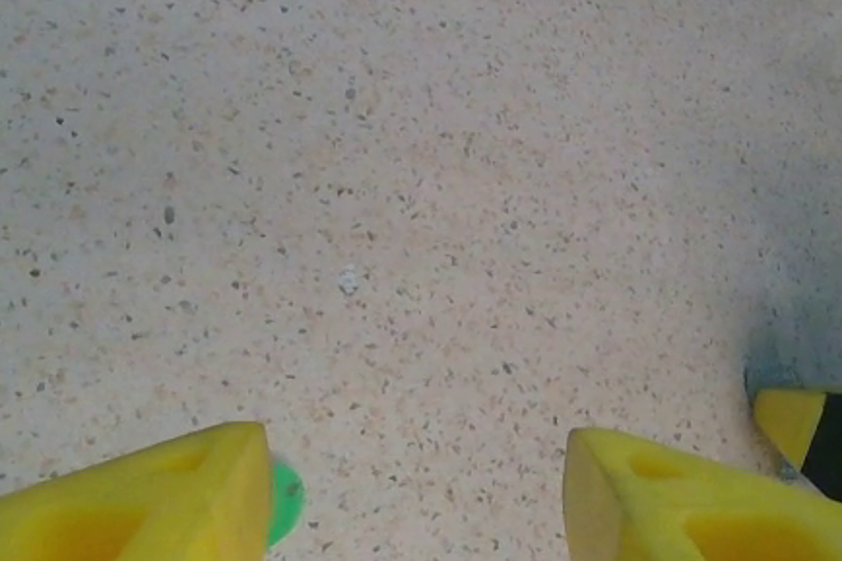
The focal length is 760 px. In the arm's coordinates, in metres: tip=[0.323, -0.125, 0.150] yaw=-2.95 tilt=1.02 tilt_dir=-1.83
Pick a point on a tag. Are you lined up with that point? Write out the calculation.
Tag: pixel (286, 497)
Where the gripper would land if lowered straight down: (117, 485)
Offset right in the image: about 0.047 m
Offset up in the image: about -0.003 m
Image right, in the arm's axes = (cos(yaw), sin(yaw)) = (cos(-2.95), sin(-2.95)) = (-0.982, -0.190)
Image up, in the arm's axes = (-sin(yaw), cos(yaw)) = (0.190, -0.982)
Move = offset right * image right + offset up * image up = 0.047 * (-0.982, -0.190) + (-0.003) * (0.190, -0.982) = (-0.047, -0.006) m
Goal = tip + move = (0.323, -0.125) + (-0.047, -0.006) = (0.276, -0.131) m
Length of the move = sqrt((-0.047)^2 + (-0.006)^2) = 0.047 m
Lined up (within 0.02 m)? 0.047 >= 0.02, so no
